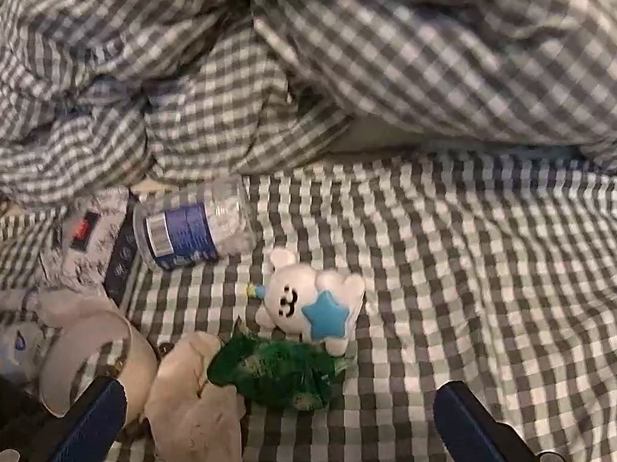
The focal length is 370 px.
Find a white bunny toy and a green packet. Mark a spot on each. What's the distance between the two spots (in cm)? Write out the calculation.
White bunny toy: at (313, 305), depth ≈ 21.4 cm
Green packet: at (289, 375), depth ≈ 19.5 cm
Gap across the image ≈ 3.9 cm
Depth gap = 21.4 - 19.5 = 1.9 cm
Total distance = √(gap across the image² + depth gap²) = √(3.9² + 1.9²) = 4.3 cm
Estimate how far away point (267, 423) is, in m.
0.205
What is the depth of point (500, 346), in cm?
20.8
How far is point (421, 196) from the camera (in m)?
0.290
